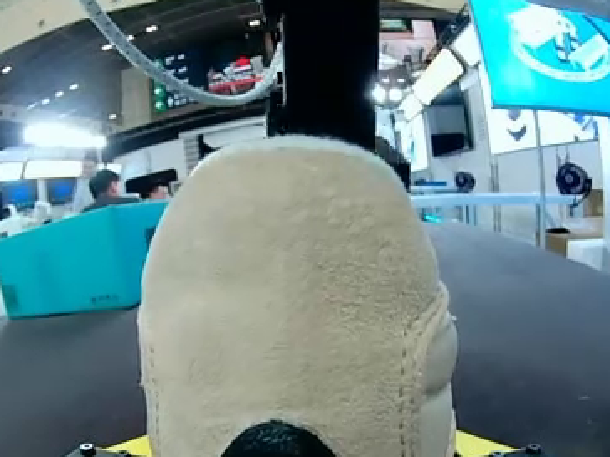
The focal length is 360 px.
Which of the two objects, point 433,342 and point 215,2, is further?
point 215,2

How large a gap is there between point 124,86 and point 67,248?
7.107 metres

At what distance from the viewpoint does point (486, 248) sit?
56.0cm

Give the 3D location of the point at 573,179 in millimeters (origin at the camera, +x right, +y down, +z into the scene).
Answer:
(2238, -531, 2356)

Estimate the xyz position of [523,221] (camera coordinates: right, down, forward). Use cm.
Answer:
(267.9, -19.3, 379.7)

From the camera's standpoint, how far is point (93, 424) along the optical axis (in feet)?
0.554

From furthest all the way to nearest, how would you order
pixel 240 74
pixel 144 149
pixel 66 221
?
pixel 144 149 > pixel 240 74 > pixel 66 221

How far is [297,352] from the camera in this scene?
5.4 cm

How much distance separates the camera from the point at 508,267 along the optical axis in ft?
1.406

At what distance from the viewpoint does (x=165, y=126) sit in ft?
20.942

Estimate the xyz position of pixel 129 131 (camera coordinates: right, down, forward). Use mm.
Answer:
(-3428, -2061, 6283)

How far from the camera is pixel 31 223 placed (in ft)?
15.192

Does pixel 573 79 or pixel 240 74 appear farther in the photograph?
pixel 240 74

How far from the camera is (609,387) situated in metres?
0.137

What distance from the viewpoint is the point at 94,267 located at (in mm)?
424

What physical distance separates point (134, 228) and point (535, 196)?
7.980ft

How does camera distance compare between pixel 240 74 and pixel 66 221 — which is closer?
pixel 66 221

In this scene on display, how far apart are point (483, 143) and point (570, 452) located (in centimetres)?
554.4

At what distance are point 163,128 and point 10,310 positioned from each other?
6707 millimetres

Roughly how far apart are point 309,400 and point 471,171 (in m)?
5.850

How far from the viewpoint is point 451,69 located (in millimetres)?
4992

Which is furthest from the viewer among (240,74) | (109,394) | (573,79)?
(240,74)

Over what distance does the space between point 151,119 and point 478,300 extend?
6994mm
